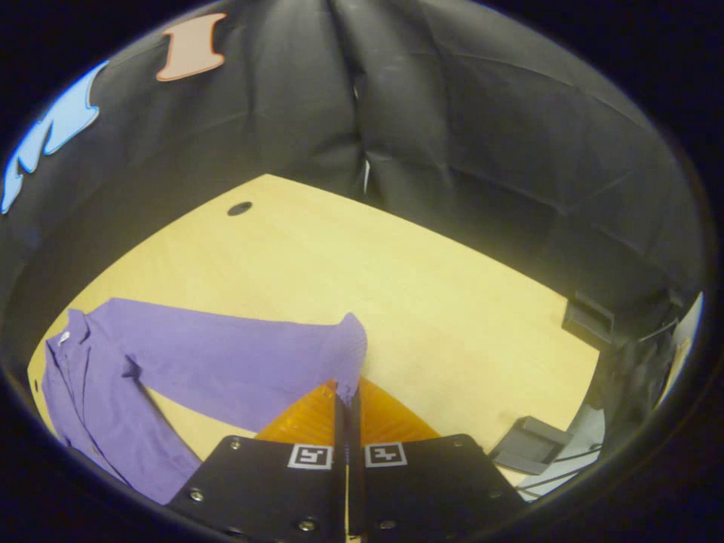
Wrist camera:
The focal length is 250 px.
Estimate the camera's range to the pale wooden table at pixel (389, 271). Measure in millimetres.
254 millimetres
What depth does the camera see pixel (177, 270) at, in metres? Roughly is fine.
0.28 metres
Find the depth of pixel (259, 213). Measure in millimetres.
376 millimetres
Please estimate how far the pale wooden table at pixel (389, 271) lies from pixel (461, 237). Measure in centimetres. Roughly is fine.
42 centimetres
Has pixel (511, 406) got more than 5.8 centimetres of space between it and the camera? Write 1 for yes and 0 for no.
1
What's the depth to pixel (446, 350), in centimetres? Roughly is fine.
18 centimetres
